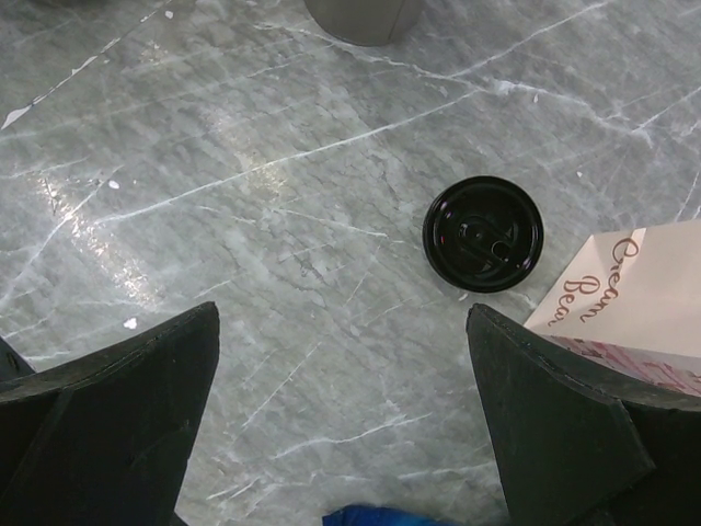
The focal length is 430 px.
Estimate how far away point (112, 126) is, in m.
0.331
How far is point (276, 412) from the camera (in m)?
0.338
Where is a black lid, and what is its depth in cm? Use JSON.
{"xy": [483, 225], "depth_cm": 34.6}
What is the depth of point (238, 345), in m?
0.336
